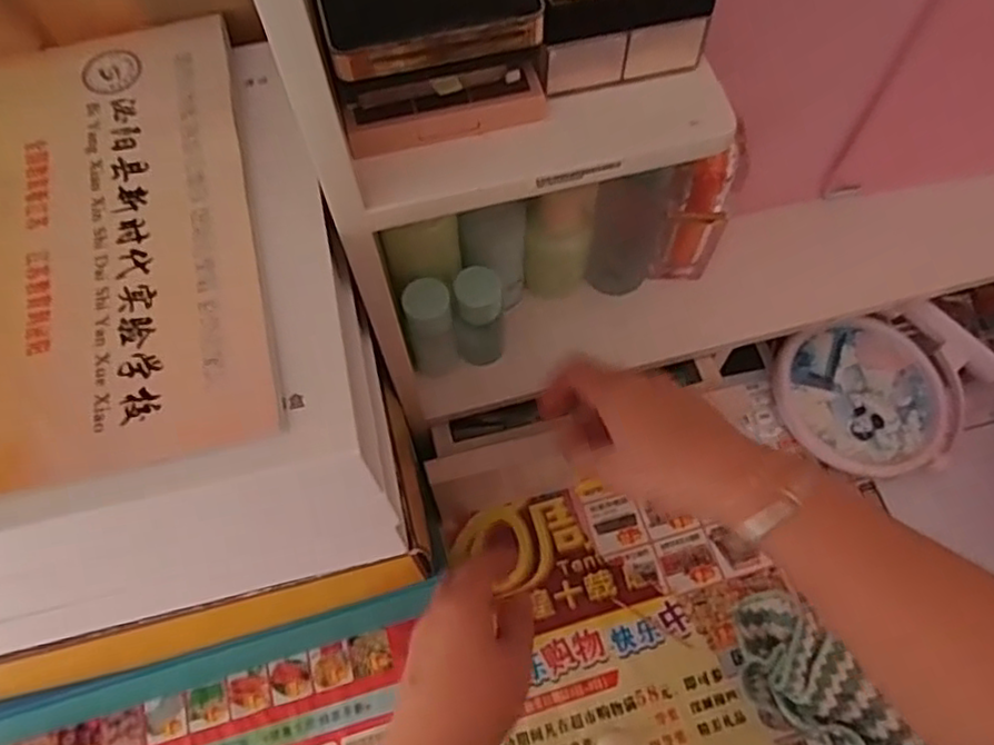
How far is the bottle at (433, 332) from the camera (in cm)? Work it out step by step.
Edge pixels: (423, 277), (435, 375)
True size: about 5.8 cm
Apparent size = sqrt((435 - 423)^2 + (375 - 277)^2) = 99 px
Focal length: about 730 px
Distance = focal length * true size / apparent size = 730 * 5.8 / 99 = 42.8 cm
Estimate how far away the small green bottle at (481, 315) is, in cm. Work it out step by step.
Edge pixels: (475, 265), (480, 365)
True size: about 6.1 cm
Apparent size = sqrt((480 - 475)^2 + (365 - 265)^2) = 100 px
Distance = focal length * true size / apparent size = 730 * 6.1 / 100 = 44.5 cm
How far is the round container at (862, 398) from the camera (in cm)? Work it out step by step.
Edge pixels: (774, 397), (953, 398)
True size: about 12.8 cm
Apparent size = sqrt((953 - 774)^2 + (398 - 397)^2) = 179 px
Distance = focal length * true size / apparent size = 730 * 12.8 / 179 = 52.2 cm
